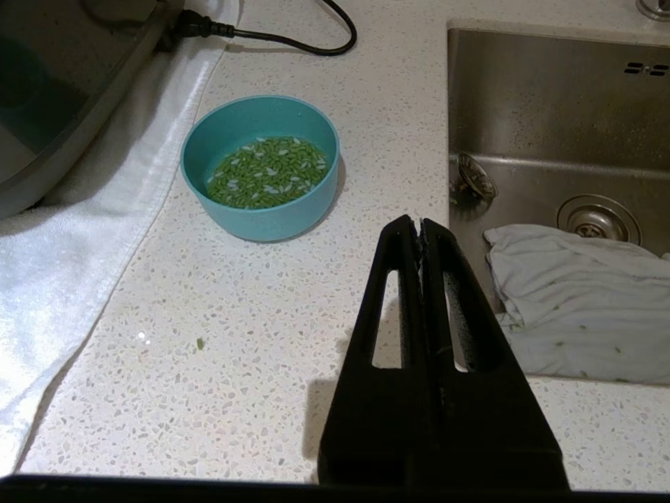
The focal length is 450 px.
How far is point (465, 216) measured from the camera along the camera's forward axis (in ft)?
1.994

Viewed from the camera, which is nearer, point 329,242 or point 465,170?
point 329,242

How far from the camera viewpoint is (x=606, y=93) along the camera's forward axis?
20.63 inches

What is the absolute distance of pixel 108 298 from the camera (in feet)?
1.104

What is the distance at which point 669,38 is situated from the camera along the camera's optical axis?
1.501 feet

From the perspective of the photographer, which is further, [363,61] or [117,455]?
[363,61]

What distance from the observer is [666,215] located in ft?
1.932

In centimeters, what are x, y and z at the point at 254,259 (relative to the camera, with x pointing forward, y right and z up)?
(34.8, -6.0, -0.6)

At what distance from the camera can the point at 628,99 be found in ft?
1.722

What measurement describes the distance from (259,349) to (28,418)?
0.480 ft

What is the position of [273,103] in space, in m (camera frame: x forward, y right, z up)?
(0.354, -0.047, 0.115)

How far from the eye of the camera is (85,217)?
0.372 m

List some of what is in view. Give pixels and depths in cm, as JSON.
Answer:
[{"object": "white towel", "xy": [31, 279], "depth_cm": 34.3}, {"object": "crumpled cloth", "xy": [638, 307], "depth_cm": 52.6}]

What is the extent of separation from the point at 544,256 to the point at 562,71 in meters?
0.225

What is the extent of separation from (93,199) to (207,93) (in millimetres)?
141

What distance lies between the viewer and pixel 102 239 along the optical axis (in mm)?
361

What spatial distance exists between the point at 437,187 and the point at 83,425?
0.304m

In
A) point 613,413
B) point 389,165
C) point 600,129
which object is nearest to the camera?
point 613,413
